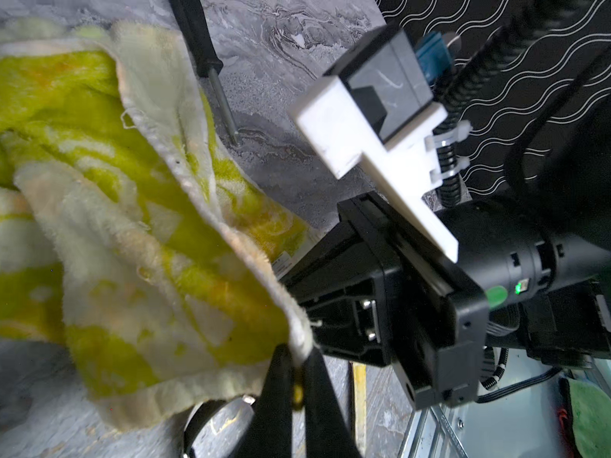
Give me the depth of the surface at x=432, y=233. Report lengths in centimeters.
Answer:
10.8 cm
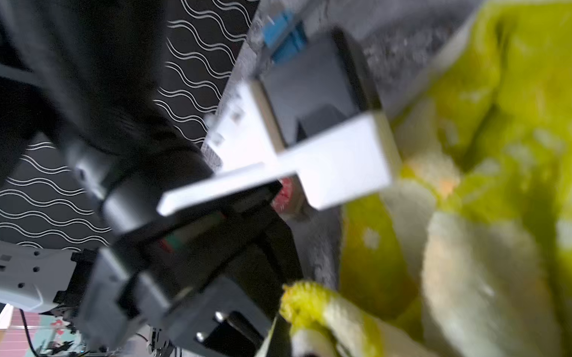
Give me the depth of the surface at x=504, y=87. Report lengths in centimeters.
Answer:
7.8 cm
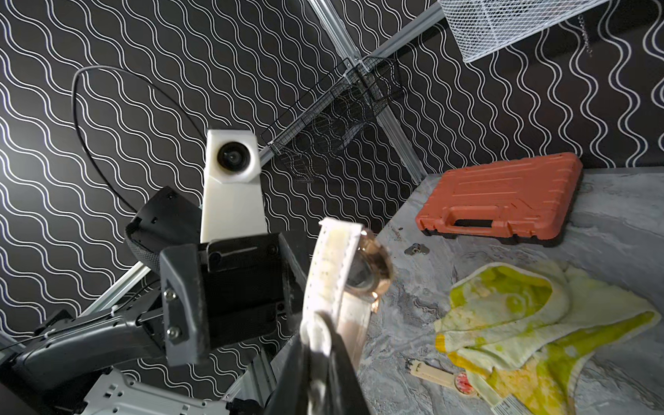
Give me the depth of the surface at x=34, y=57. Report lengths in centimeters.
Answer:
45.5 cm
